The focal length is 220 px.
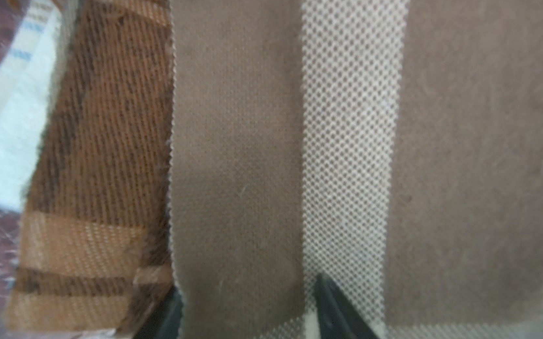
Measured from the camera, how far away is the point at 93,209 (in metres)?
0.083

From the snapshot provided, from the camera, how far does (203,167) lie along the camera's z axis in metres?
0.088

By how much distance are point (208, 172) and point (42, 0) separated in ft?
0.406

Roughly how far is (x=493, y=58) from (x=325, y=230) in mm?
76

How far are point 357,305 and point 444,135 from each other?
0.068m

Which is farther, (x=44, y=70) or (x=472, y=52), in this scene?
(x=44, y=70)

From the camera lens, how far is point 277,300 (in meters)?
0.093

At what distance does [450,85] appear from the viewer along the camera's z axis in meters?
0.075

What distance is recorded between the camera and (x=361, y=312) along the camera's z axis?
95mm

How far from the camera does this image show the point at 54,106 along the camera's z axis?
0.265 feet

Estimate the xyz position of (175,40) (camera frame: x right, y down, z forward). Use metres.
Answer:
(-0.040, -0.051, 0.087)

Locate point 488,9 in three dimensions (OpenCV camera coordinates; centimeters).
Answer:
(6.6, -4.6, 7.2)

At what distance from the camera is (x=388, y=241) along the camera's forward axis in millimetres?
93

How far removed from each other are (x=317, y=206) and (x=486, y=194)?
2.26 inches

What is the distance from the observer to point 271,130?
0.087m

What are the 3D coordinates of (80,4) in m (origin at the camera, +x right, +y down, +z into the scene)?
(-0.078, -0.063, 0.080)

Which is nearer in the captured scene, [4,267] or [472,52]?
[472,52]

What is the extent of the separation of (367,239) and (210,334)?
0.232ft

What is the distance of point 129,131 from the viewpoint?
0.088 m
